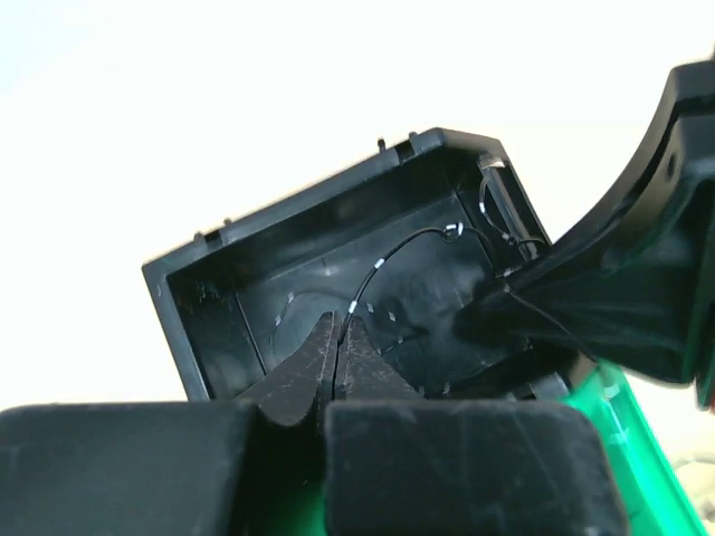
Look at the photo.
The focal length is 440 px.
### Estimate depth: the point at (48, 165).
Depth: 27.7 cm.

### Next, the distance between the point at (48, 165) and the point at (190, 67).
Best guess: 11.1 cm.

### What distance separates the point at (190, 67) from the camera?
Depth: 27.7 cm.

### Quick one: depth of the point at (582, 30)?
Roughly 26.0 cm from the viewpoint.

### Along the viewing direction, how far away is the point at (133, 136)?
Close to 27.5 cm.

### distance camera the point at (329, 159)
Roughly 26.2 cm from the viewpoint.

### what depth is the point at (108, 94) at
28.0 cm or so.

### Find the distance between the point at (98, 187) and the camera.
About 27.2 cm.

